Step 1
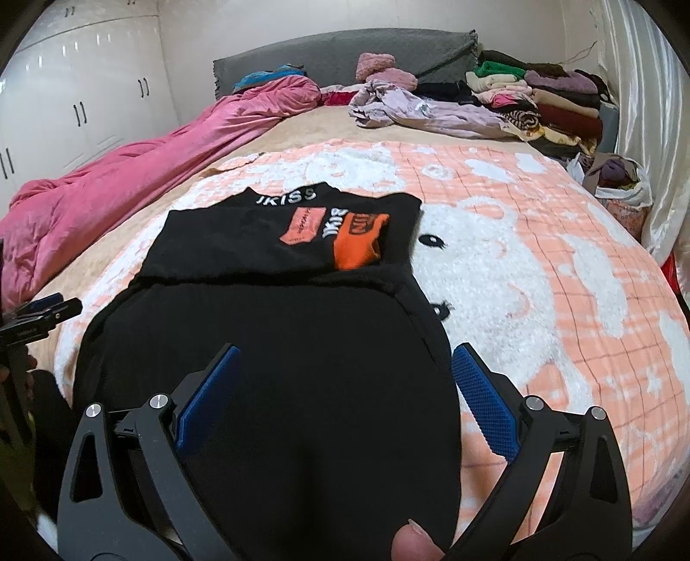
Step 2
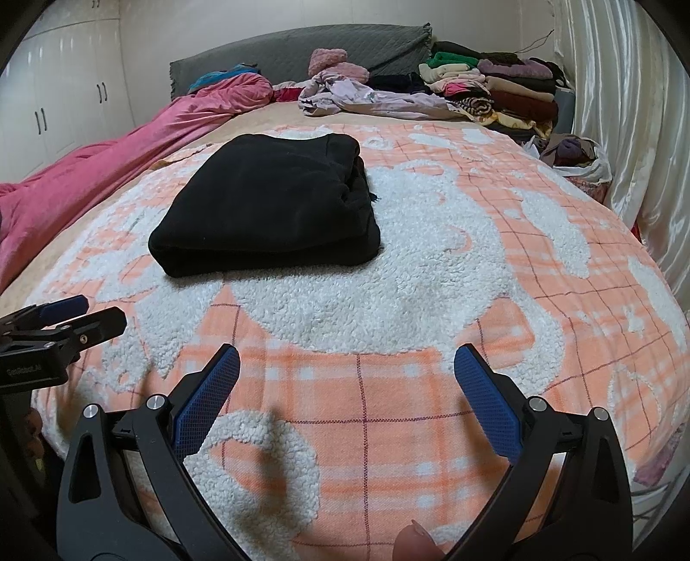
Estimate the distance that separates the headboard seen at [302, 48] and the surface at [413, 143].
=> Approximately 1.788 metres.
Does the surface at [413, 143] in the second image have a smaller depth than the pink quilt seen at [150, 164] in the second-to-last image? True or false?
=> True.
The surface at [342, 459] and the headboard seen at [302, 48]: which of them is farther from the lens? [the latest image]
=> The headboard seen at [302, 48].
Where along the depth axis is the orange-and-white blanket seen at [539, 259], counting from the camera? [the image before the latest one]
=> Approximately 0.250 metres.
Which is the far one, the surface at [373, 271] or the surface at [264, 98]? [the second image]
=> The surface at [264, 98].
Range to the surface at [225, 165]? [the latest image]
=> Approximately 0.256 metres.
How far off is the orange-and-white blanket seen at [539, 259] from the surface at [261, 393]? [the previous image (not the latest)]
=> Approximately 0.316 metres.
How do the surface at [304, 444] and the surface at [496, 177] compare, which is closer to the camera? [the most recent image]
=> The surface at [304, 444].
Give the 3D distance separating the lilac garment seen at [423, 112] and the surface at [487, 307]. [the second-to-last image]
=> Approximately 0.881 metres.
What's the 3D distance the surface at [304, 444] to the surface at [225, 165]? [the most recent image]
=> Approximately 0.274 metres.
